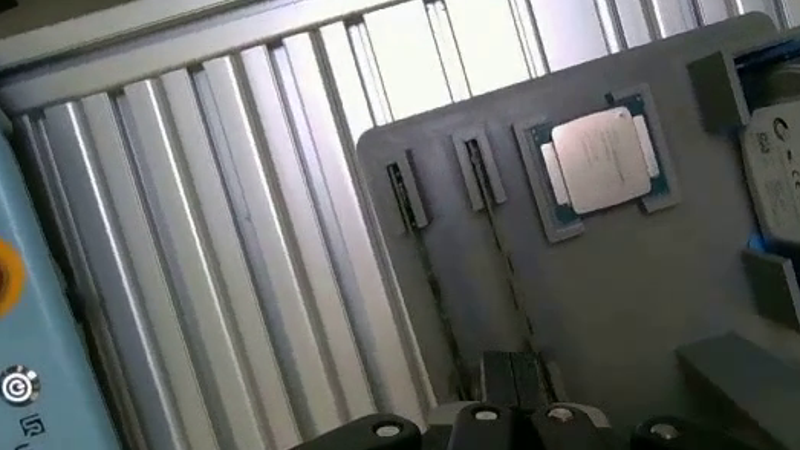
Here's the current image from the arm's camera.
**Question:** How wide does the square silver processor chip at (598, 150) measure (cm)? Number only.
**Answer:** 4.4

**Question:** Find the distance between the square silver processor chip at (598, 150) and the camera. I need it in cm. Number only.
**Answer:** 27.2

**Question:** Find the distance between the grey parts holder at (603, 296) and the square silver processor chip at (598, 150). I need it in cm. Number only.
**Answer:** 7.1

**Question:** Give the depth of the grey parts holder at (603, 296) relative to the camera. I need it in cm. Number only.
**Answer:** 28.8

